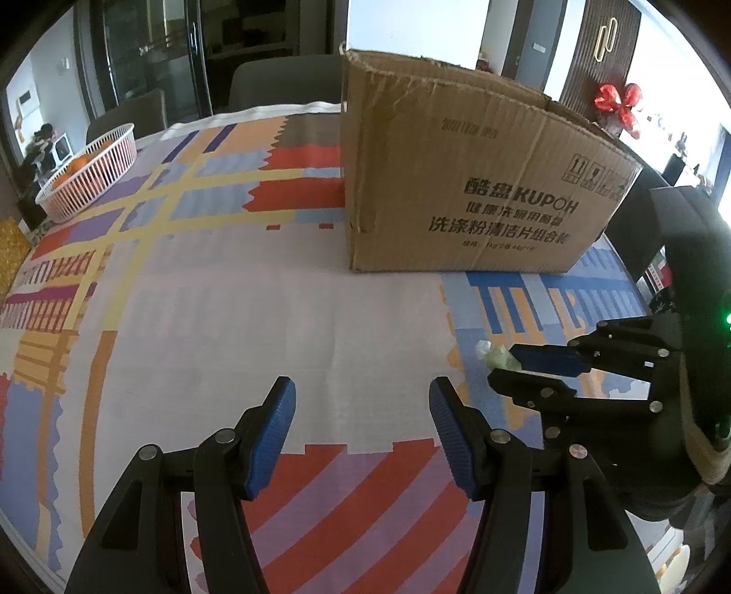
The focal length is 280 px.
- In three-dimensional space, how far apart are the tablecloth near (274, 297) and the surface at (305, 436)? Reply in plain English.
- Approximately 10.4 centimeters.
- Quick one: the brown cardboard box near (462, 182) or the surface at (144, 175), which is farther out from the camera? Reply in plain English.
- I'd go with the surface at (144, 175).
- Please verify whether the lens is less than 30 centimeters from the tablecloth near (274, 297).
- Yes
